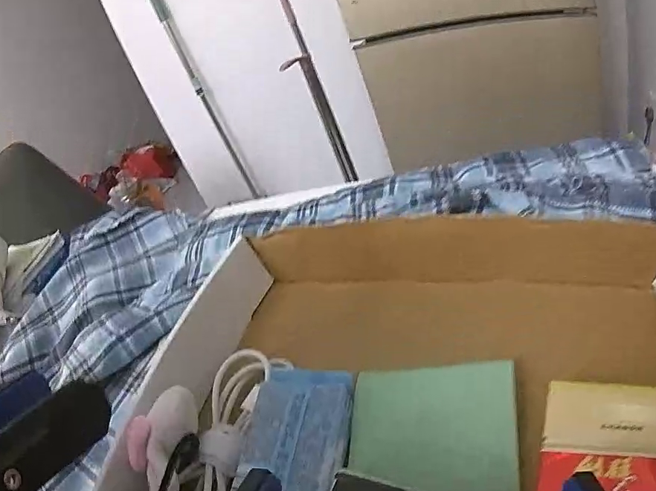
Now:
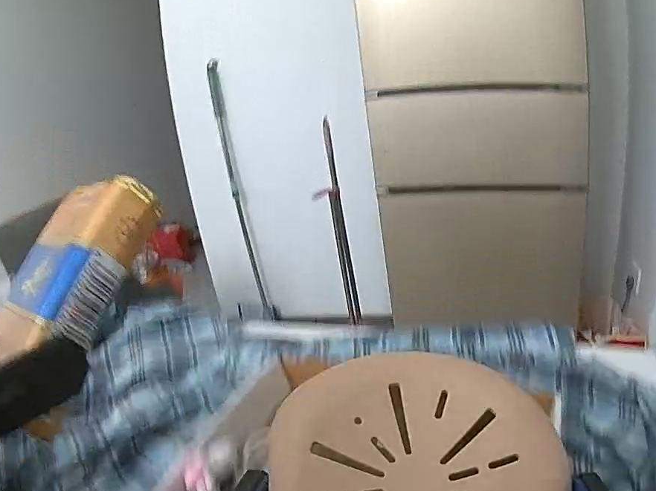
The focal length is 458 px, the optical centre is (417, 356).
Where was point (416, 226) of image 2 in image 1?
[405, 72]
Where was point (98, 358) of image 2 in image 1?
[37, 303]
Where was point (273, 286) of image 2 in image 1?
[259, 172]
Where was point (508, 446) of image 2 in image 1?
moved
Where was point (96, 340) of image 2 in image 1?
[39, 286]
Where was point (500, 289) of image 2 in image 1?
[512, 128]
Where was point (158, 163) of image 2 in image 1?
[117, 89]
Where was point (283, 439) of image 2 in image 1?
moved
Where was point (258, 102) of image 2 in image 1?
out of view
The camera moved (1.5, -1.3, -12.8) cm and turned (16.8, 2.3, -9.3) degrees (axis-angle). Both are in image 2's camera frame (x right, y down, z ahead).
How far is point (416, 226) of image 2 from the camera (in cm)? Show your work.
In image 1: (405, 72)
Lens distortion: too large to triangulate
Estimated depth: about 112.3 cm
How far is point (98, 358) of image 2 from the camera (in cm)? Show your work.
In image 1: (37, 303)
Lens distortion: too large to triangulate
Estimated depth: about 41.8 cm
